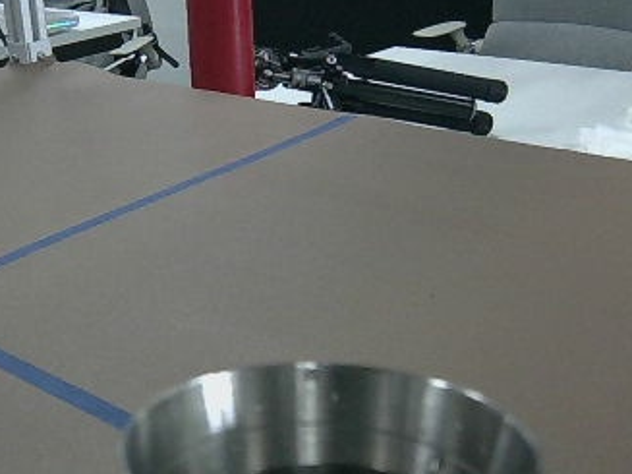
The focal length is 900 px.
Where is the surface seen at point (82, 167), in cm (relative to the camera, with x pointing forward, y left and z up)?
(60.7, 16.0, 4.8)

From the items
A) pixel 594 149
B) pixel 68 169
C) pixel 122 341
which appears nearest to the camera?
pixel 122 341

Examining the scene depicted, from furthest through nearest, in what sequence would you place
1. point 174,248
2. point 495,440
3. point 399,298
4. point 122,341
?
1. point 174,248
2. point 399,298
3. point 122,341
4. point 495,440

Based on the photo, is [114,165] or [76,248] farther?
[114,165]

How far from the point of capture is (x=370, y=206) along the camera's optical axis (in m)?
0.536

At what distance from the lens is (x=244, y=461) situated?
21.3cm

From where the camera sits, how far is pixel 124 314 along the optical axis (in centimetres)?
41.1

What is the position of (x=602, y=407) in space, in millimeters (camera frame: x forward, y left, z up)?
(344, -106, -63)

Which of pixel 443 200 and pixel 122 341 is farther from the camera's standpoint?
pixel 443 200

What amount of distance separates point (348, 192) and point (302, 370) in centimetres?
34.3

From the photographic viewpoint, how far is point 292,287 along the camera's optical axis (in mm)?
436

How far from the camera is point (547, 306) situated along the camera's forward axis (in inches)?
16.49

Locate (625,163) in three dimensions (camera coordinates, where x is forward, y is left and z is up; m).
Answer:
(0.600, -0.198, 0.047)

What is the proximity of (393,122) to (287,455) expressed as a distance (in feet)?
1.638

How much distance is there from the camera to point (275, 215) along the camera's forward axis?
52.4 cm

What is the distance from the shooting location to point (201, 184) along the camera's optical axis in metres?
0.575

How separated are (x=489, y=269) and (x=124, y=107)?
0.404 meters

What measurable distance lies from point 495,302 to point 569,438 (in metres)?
0.104

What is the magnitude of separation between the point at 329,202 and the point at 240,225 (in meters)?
0.063

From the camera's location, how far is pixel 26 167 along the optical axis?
1.997 ft

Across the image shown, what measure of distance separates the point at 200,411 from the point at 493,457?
0.224 feet

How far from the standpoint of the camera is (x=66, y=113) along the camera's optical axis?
0.738m

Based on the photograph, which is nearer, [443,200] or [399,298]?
[399,298]
